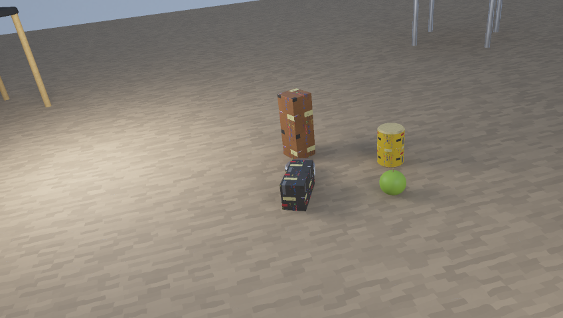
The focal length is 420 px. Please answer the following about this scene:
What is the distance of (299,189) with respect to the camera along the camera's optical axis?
1.005 metres

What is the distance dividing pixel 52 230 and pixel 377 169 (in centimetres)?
87.5

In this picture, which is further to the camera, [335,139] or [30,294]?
[335,139]

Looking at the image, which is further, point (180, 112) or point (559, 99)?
point (180, 112)

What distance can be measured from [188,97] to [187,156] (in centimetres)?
64.5

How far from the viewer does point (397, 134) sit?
1129 mm

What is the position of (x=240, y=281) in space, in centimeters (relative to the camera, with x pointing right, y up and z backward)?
(-8.2, -24.6, -83.5)

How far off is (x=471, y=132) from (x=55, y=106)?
1.836 meters

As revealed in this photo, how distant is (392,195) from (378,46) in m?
1.641

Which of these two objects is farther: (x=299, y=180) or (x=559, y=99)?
(x=559, y=99)

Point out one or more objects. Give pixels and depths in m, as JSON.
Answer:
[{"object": "can", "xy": [390, 144], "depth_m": 1.143}, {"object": "box", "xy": [297, 123], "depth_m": 1.215}]

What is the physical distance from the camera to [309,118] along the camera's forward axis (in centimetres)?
123.8

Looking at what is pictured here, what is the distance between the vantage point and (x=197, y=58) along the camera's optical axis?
8.671 ft

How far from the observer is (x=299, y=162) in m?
1.104

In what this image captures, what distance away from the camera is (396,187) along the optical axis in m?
1.021

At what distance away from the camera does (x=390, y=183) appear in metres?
1.023

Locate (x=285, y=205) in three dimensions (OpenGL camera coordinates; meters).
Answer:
(0.011, -0.116, -1.037)

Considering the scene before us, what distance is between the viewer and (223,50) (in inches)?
110.05
